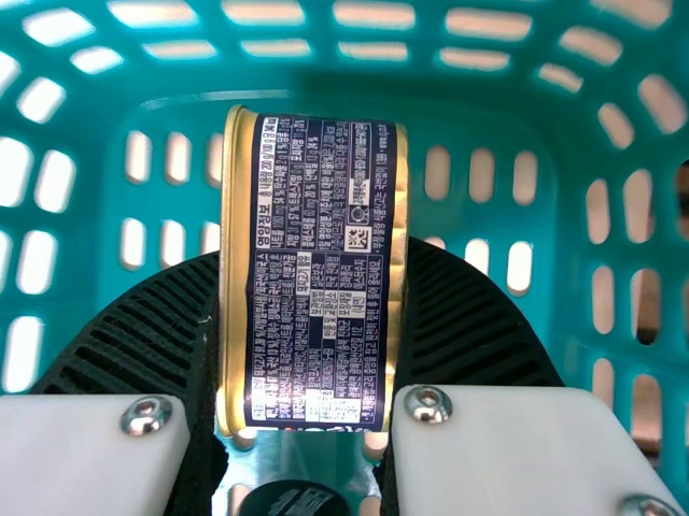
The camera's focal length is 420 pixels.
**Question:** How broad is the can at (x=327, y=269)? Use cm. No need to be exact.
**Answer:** 5

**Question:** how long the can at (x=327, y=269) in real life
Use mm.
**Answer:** 82

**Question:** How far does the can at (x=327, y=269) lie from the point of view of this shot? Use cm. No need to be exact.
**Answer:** 11

